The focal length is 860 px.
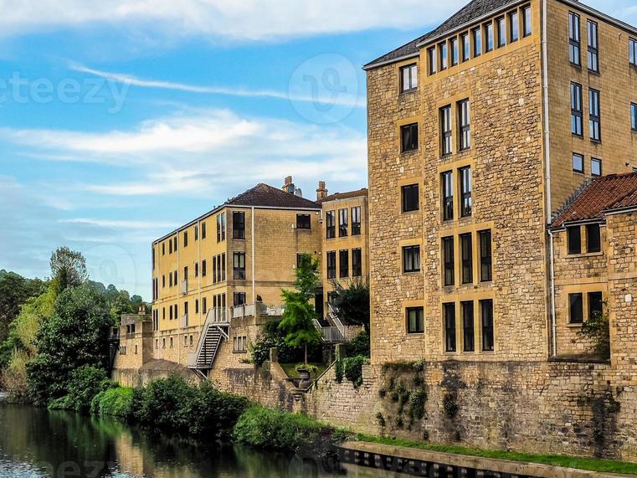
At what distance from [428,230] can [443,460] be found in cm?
1046

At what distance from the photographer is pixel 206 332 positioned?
184 feet

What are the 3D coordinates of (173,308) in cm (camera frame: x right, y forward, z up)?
(-1197, 7106, -576)

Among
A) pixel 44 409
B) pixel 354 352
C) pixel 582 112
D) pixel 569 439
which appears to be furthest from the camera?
pixel 44 409

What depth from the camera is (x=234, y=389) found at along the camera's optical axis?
163ft

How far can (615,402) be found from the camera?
28.7 m

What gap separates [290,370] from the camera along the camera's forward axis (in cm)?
4580

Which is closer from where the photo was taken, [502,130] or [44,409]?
[502,130]

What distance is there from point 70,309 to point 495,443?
2000 inches

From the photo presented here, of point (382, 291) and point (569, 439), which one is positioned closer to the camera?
point (569, 439)

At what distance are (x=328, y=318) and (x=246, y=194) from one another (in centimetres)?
1494

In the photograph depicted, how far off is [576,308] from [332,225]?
2618 cm

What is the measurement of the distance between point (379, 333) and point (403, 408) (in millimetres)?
4259

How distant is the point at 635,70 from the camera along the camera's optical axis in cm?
3876

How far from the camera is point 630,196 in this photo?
29.4 metres

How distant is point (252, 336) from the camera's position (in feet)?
163

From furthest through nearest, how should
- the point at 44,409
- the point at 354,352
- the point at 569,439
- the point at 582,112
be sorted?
the point at 44,409 → the point at 354,352 → the point at 582,112 → the point at 569,439

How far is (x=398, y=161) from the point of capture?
4033cm

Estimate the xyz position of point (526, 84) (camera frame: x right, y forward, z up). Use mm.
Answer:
(8045, 34125, 5934)

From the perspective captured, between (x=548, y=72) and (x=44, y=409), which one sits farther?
(x=44, y=409)

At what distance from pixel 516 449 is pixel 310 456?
35.9 ft

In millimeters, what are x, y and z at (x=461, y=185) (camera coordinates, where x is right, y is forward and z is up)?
(6023, 36704, 2228)

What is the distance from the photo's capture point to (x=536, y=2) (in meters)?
33.8
